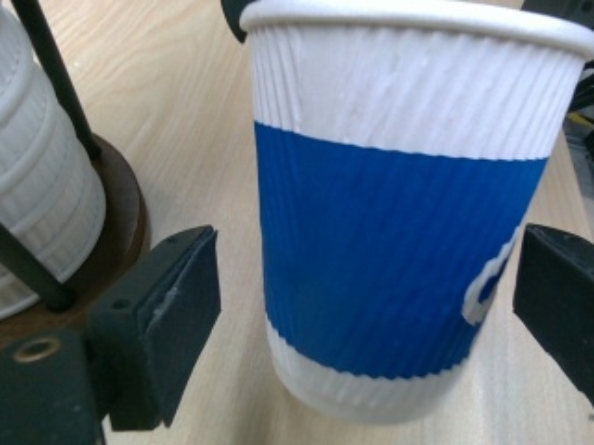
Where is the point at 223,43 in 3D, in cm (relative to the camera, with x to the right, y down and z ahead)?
(-4.4, -10.8, 24.6)

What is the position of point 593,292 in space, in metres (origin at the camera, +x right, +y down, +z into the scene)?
(0.049, 0.012, 0.063)

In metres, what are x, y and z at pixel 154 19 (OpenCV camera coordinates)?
(-0.086, -0.124, 0.253)

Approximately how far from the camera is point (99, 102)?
206mm

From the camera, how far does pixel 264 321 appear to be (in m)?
0.151

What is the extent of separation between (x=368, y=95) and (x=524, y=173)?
29 mm

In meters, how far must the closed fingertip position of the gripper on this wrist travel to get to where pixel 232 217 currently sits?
0.078

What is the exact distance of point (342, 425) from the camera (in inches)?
5.22

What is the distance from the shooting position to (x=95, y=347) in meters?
0.064

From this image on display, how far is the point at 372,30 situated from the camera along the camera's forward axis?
0.055 meters

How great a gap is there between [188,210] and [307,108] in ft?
0.382

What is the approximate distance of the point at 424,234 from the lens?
0.070 meters

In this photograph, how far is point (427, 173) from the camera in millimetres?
66

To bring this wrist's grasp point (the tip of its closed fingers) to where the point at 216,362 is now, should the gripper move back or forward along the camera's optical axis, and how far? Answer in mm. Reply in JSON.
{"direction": "forward", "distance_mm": 29}

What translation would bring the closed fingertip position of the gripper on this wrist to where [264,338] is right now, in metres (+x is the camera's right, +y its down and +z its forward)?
(-0.030, 0.035, 0.035)

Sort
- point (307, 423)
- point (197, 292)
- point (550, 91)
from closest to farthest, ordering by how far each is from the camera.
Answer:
point (550, 91) < point (197, 292) < point (307, 423)

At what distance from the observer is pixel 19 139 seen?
104mm

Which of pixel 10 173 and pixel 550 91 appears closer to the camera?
pixel 550 91

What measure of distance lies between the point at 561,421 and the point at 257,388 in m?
0.111

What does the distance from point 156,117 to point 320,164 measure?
0.158m

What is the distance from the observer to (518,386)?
14.5 cm

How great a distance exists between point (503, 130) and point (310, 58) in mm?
33

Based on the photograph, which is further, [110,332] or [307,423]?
[307,423]

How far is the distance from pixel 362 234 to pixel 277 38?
3.8 centimetres

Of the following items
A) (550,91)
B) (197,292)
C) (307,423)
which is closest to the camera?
(550,91)

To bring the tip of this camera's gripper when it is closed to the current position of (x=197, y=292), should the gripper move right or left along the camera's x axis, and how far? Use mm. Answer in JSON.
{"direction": "left", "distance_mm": 39}

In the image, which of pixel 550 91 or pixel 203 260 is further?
pixel 203 260
